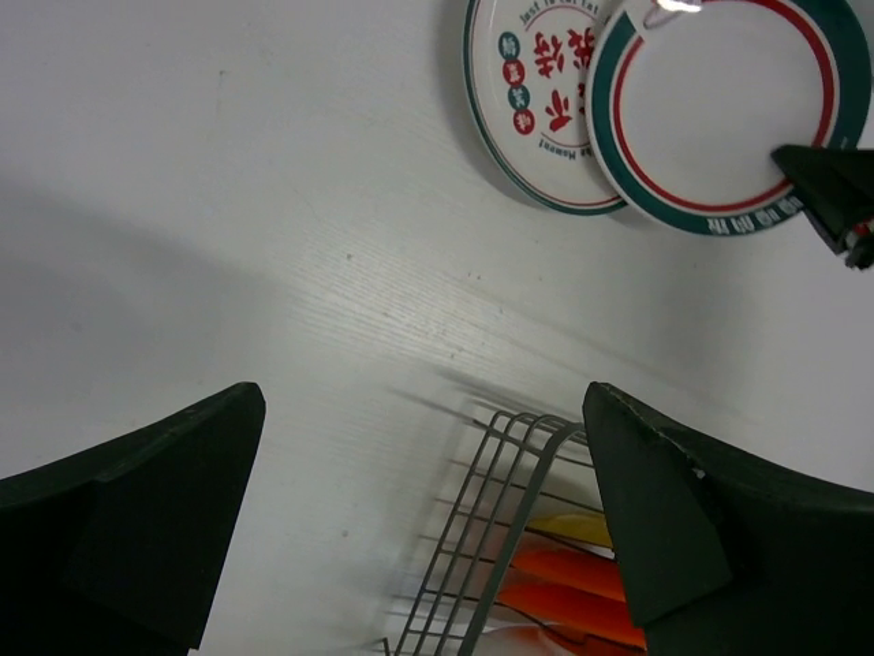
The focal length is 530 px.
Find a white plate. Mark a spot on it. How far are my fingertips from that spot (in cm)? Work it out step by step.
Where the fingertips would meet: at (417, 388), depth ~ 14.9 cm
White plate: at (697, 94), depth ~ 38.7 cm
Forward = object depth - fingertip depth = 38.7 - 14.9 = 23.8 cm
Right of the fingertips ~ 19.8 cm
Down from the fingertips ~ -19.0 cm
Distance = sqrt(forward**2 + right**2 + down**2) = sqrt(23.8**2 + 19.8**2 + (-19.0)**2) = 36.3 cm
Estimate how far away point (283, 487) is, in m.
0.34
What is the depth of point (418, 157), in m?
0.34
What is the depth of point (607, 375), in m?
0.43
